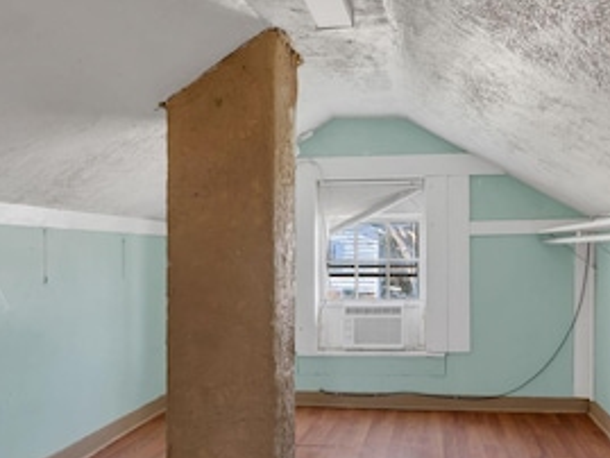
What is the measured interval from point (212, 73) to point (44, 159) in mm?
814

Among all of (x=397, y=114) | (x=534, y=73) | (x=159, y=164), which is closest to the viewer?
(x=534, y=73)

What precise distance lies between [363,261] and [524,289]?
1.24 metres

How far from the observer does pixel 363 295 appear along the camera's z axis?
5986 mm

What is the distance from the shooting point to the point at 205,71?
11.2ft

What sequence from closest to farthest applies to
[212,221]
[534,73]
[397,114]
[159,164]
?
1. [534,73]
2. [212,221]
3. [159,164]
4. [397,114]

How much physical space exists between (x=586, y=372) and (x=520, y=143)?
199 centimetres

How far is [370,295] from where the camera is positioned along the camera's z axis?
236 inches

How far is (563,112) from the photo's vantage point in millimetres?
3132

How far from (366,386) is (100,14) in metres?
3.72

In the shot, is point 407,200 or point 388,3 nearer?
point 388,3

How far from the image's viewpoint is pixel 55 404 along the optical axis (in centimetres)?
380

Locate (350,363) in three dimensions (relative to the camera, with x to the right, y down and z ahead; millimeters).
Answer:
(320, 969, 5568)

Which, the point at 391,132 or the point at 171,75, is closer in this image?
the point at 171,75

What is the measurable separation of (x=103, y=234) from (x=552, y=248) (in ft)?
9.90

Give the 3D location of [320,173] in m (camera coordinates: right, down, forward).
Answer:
(0.11, -0.40, 5.62)

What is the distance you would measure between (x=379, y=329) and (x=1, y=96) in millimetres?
3559

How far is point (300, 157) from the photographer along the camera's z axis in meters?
5.66

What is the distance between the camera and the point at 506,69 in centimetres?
304

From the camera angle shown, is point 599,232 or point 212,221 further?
point 599,232

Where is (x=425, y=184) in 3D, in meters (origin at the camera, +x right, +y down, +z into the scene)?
(0.84, -0.31, 5.53)

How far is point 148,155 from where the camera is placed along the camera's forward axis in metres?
3.93

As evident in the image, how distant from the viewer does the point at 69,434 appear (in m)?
3.93
